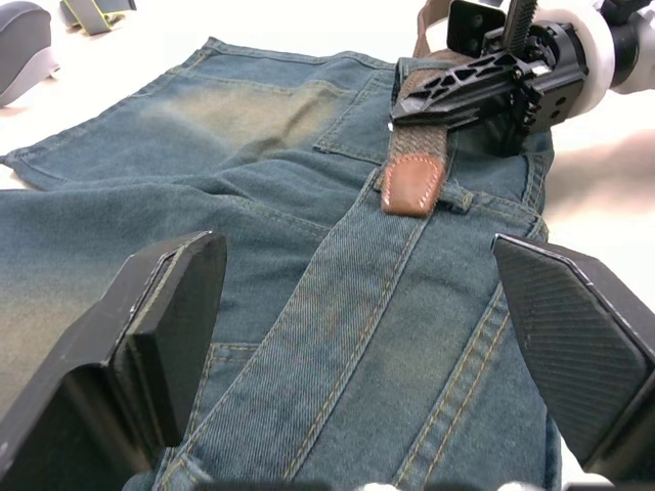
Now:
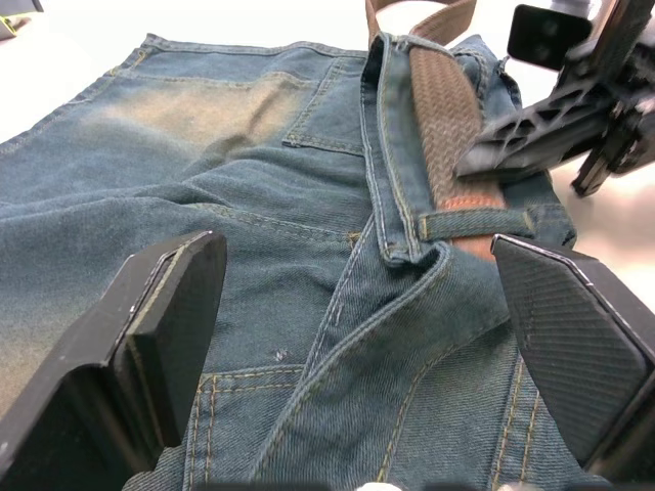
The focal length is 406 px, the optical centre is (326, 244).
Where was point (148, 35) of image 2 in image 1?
[210, 38]
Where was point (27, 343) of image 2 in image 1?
[67, 296]
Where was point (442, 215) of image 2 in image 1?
moved
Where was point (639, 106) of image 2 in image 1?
moved
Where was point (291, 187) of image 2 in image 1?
[311, 188]
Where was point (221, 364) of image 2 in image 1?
[221, 337]
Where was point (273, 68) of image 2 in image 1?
[316, 76]
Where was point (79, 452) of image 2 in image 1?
on the gripper
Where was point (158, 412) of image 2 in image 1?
on the gripper
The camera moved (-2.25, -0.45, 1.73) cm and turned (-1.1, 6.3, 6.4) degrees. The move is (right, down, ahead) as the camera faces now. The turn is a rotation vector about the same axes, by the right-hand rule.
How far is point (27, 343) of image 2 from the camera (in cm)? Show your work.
Same point in image 1: (67, 296)
Lens distortion: small
Without the rotation = (67, 296) rotated by (1.1, -6.3, -6.4) degrees = (8, 325)
Parallax in x = 8 - 27 = -19 px
Pixels from centre = 8 - 326 = -318 px
Depth = (focal length × move right - pixels from centre × move ahead) / parallax = (406 × (-2.25) - (-318) × 1.73) / (-19) = (-913.5 - (-550.14)) / (-19) = -363.36 / (-19) = 19.1 cm
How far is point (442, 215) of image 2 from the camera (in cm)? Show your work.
Same point in image 1: it moved, so can't triangulate
Estimated depth ≈ 18.5 cm
